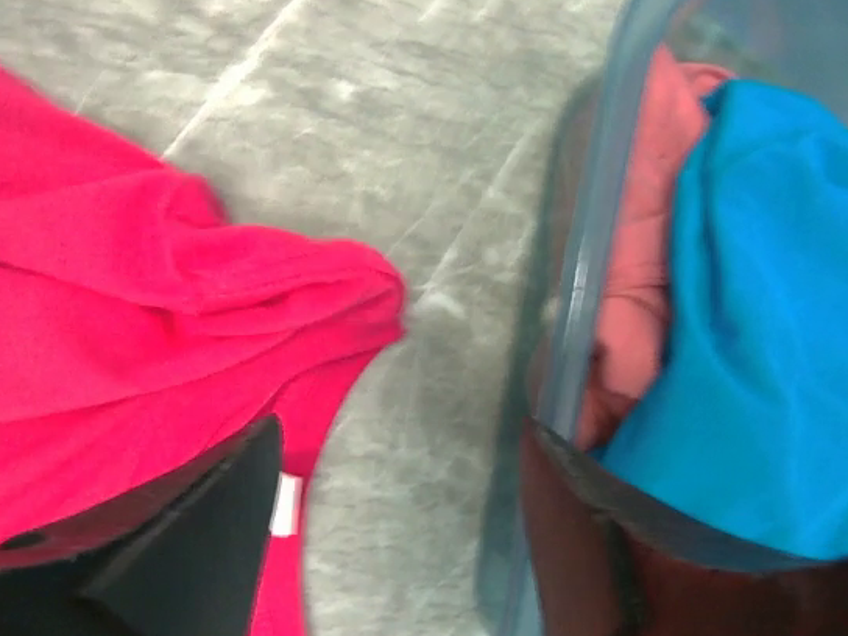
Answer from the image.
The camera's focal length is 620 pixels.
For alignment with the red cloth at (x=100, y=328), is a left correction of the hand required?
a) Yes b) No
a

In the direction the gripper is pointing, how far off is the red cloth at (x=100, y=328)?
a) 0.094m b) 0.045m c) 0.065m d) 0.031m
c

